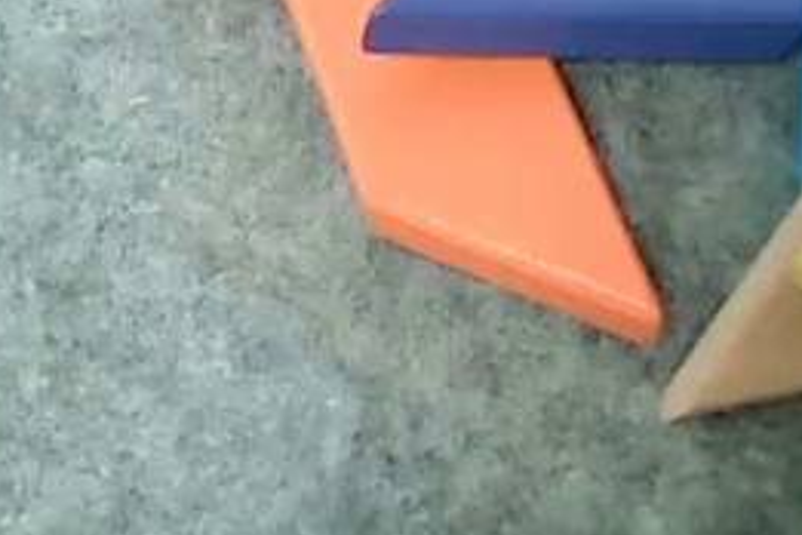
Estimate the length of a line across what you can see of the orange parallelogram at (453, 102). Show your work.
Actual size: about 2.4 cm
Edge pixels: (342, 154), (549, 58)
Size in the image = sqrt((549 - 342)^2 + (154 - 58)^2) = 228 px
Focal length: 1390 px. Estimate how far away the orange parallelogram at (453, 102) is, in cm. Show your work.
Depth = focal length * actual size / size in the image = 1390 * 2.4 / 228 = 14.6 cm
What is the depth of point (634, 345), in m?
0.14
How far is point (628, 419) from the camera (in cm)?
14.1
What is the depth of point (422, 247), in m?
0.14
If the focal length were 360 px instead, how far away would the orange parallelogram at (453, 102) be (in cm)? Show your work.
Depth = focal length * actual size / size in the image = 360 * 2.4 / 228 = 3.8 cm
